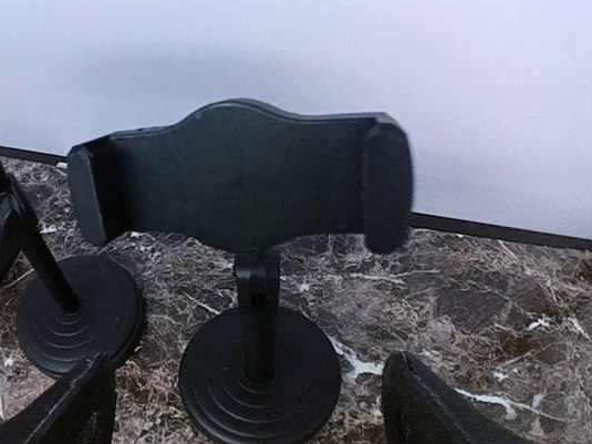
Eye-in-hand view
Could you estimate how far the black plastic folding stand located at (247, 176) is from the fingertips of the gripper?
2.1 in
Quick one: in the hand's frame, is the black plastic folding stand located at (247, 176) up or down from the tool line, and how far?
up by 2.0 in
